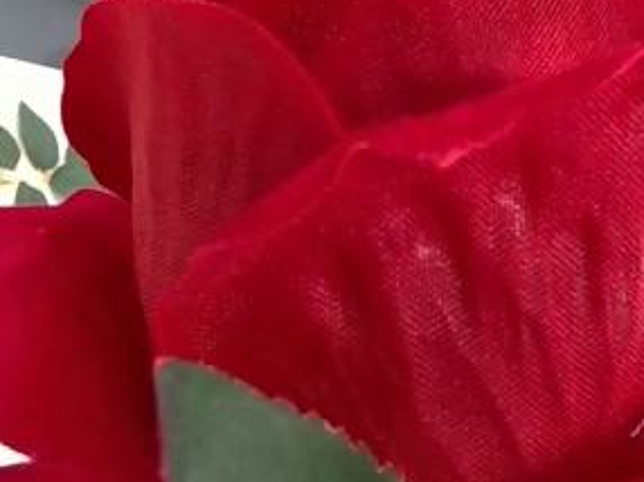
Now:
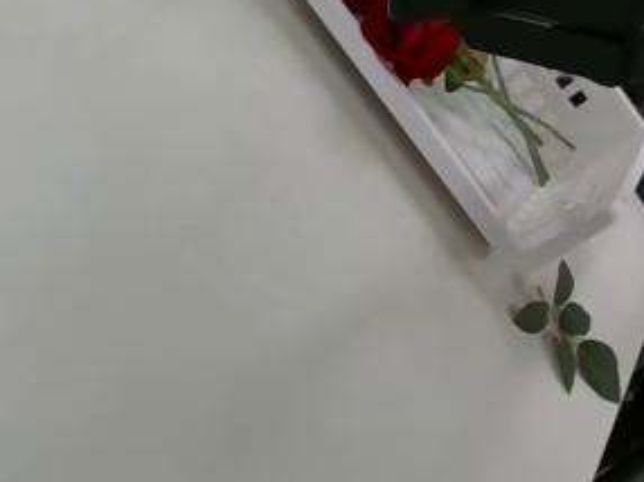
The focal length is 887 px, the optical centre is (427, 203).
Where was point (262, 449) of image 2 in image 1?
out of view
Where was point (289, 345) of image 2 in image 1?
out of view
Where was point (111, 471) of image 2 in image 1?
out of view
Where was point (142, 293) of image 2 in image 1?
out of view
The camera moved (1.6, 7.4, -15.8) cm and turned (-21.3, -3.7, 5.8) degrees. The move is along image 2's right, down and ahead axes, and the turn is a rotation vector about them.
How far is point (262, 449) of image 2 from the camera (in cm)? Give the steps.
Match in image 1: out of view, so can't triangulate
Estimated depth ≈ 49.5 cm
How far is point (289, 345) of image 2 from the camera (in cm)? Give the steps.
Match in image 1: out of view, so can't triangulate
Estimated depth ≈ 55.2 cm
